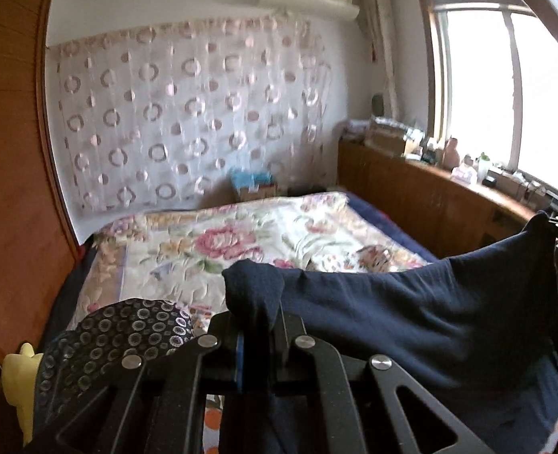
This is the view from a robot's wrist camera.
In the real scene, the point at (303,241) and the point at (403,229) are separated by 101 cm, point to point.
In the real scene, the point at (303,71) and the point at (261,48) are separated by 37 cm, point to point.
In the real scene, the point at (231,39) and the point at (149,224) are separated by 139 cm, point to point.
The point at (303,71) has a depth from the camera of 166 cm.
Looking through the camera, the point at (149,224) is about 103 cm away.
